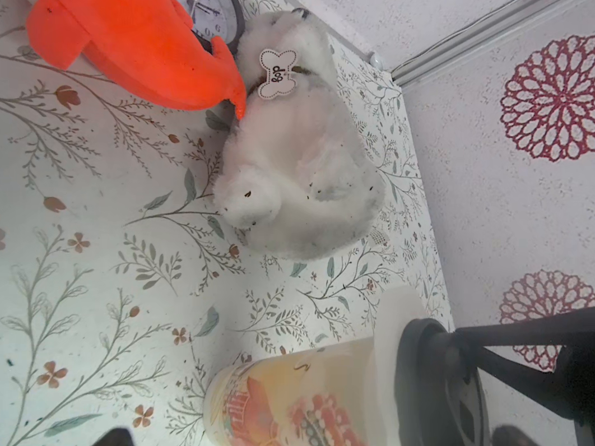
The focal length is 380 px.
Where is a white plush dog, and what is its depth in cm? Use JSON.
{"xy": [300, 172], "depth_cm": 27.8}
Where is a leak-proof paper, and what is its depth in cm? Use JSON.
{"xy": [393, 317], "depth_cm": 20.8}
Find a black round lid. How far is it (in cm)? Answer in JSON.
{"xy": [429, 404], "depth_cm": 18.6}
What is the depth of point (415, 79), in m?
0.833
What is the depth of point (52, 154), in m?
0.240
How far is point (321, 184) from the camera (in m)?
0.270
